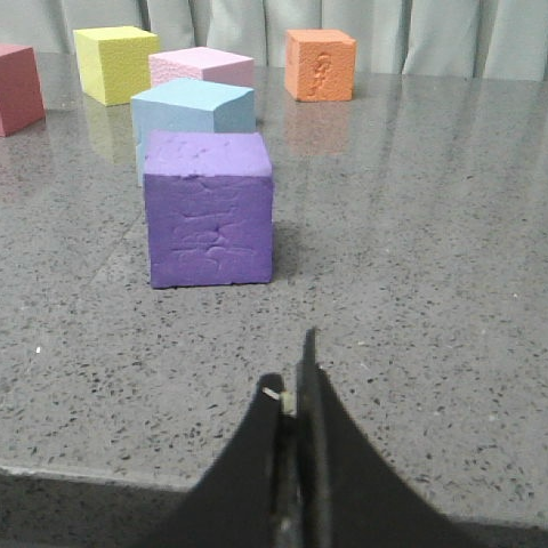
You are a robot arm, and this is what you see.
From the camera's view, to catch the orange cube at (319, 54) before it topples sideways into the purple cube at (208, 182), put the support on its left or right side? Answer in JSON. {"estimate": "left"}
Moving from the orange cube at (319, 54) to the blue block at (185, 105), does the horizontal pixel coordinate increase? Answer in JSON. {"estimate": "no"}
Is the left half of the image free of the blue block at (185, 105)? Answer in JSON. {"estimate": "no"}
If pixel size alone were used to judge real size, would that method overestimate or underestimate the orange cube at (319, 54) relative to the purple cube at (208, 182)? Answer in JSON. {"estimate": "underestimate"}
